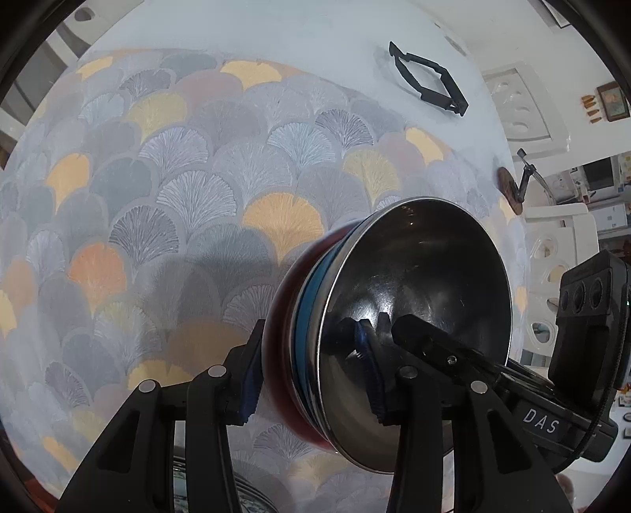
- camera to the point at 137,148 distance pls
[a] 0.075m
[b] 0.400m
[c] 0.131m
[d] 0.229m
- [c] 0.131m
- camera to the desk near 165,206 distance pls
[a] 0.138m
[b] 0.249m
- [a] 0.138m
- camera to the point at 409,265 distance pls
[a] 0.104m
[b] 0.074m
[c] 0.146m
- [c] 0.146m
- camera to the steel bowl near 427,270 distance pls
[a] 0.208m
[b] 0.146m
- [b] 0.146m
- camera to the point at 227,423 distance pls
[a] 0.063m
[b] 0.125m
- [a] 0.063m
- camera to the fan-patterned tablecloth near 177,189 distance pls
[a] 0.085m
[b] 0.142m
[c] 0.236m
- [b] 0.142m
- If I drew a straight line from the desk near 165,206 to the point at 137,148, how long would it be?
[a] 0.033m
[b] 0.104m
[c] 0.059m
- [c] 0.059m
